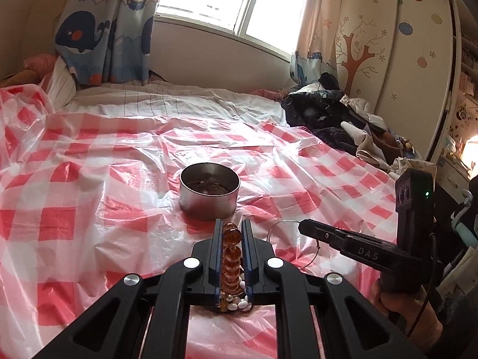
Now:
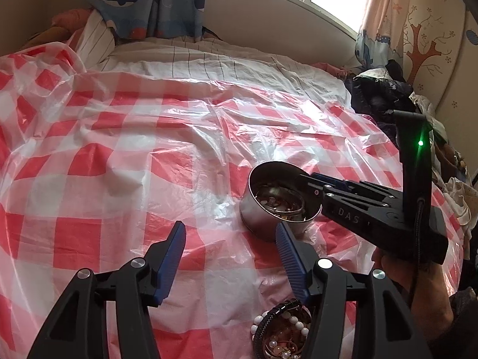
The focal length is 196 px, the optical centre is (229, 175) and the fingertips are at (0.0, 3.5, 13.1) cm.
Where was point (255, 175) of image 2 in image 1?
[184, 173]
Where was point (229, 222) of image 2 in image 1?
[169, 208]
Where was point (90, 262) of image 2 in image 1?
[67, 233]
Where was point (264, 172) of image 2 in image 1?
[194, 169]
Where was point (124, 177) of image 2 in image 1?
[91, 178]
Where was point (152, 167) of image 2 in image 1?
[110, 173]
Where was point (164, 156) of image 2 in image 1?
[119, 168]
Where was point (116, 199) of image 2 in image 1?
[86, 193]
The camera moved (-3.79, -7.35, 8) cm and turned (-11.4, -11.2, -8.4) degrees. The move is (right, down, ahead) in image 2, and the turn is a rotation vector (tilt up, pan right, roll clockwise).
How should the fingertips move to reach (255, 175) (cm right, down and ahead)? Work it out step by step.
Match in image 1: (184, 173)
Lens distortion: small
Corrected for the turn = (184, 173) rotated by (11.4, 11.2, 8.4) degrees = (226, 130)
Disparity in y = 130 - 175 = -45 px
Pixels from centre = 130 - 175 = -45 px
Depth = (focal length * move down - pixels from centre * move ahead) / disparity = (196 * (-7.35) - (-45) * 8) / (-45) = (-1440.6 - (-360)) / (-45) = -1080.6 / (-45) = 24.0 cm
Right of the camera = (x - centre x) * depth / focal length = (255 - 229) * 24.0 / 196 = 3.2 cm
Down from the camera = (y - centre y) * depth / focal length = (175 - 175) * 24.0 / 196 = 0.0 cm
From the fingertips = (right, down, depth) - fingertips = (3.2, 0.0, 24.0) - (0.0, 3.5, 13.1) = (3.2, -3.5, 10.9) cm
Would the fingertips close on that exact spot? no
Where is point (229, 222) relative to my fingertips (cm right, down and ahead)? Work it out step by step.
Match in image 1: (169, 208)
Lens distortion: small
Corrected for the turn = (169, 208) rotated by (11.4, 11.2, 8.4) degrees = (208, 162)
Disparity in y = 162 - 222 = -60 px
Pixels from centre = 162 - 175 = -13 px
Depth = (focal length * move down - pixels from centre * move ahead) / disparity = (196 * (-7.35) - (-13) * 8) / (-60) = (-1440.6 - (-104)) / (-60) = -1336.6 / (-60) = 22.3 cm
Right of the camera ≈ 0.0 cm
Down from the camera ≈ 5.5 cm
From the fingertips = (right, down, depth) - fingertips = (0.0, 5.5, 22.3) - (0.0, 3.5, 13.1) = (0.0, 2.0, 9.2) cm
Would the fingertips close on that exact spot? no
